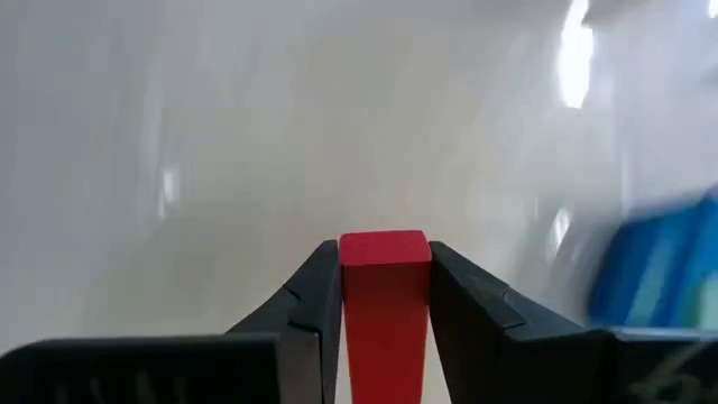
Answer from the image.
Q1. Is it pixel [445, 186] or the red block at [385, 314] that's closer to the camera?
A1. It's the red block at [385, 314].

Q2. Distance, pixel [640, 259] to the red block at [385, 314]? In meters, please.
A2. Best guess: 0.210 meters.

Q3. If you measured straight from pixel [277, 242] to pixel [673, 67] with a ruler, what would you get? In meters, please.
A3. Estimated: 0.335 meters.

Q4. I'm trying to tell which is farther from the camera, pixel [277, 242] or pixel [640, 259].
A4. Pixel [640, 259] sits farther back.

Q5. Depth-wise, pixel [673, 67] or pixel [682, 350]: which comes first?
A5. Pixel [682, 350], I think.

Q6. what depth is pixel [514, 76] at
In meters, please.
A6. 0.226 meters.

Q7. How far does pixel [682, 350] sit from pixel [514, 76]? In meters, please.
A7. Close to 0.222 meters.

